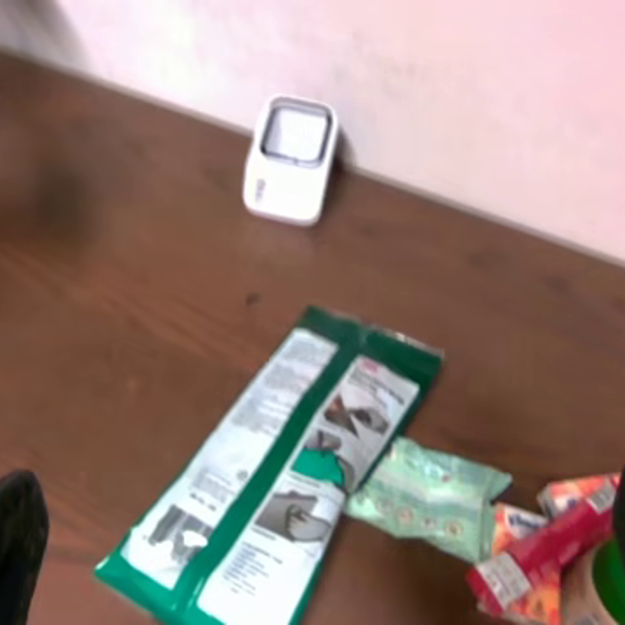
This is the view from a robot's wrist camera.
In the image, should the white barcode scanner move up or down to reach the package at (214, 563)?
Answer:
Down
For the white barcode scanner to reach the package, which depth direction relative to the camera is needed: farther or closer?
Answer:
Closer
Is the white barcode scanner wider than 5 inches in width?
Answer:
No
